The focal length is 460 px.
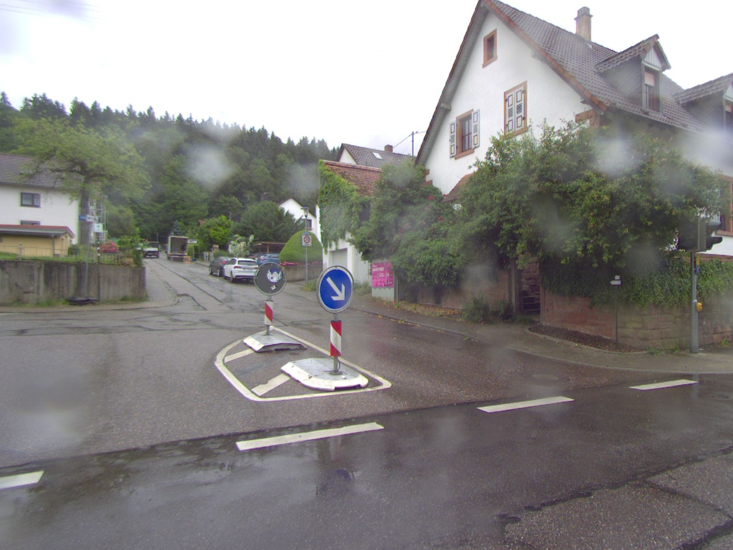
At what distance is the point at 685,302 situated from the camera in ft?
35.5

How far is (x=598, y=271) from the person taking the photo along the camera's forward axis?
10.9 meters

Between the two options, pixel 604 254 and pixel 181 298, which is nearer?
pixel 604 254

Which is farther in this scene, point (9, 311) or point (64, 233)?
point (64, 233)

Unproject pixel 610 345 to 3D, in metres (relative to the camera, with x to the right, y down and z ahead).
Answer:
(5.54, 1.54, 9.99)

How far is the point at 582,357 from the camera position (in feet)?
29.8

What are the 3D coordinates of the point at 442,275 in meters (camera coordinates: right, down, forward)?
(2.60, 0.01, 15.51)

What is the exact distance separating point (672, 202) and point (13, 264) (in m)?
17.9

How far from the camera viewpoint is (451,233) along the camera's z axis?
492 inches

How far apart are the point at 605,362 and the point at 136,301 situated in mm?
15634

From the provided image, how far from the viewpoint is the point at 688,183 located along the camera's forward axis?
876 centimetres

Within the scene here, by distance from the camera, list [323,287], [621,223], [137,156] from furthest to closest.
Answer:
[137,156] > [621,223] > [323,287]

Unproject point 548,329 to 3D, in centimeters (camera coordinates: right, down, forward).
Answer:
(469, 136, 1147)

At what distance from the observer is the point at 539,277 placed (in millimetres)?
12374

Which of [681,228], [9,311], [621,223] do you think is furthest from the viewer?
[9,311]

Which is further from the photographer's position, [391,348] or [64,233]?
[64,233]

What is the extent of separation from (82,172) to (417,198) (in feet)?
46.2

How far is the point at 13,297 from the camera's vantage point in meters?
14.7

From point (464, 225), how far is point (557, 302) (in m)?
3.49

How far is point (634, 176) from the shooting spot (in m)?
9.13

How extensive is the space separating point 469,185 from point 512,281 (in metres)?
3.25

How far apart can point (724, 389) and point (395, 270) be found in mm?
11197

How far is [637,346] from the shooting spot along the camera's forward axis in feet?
32.5
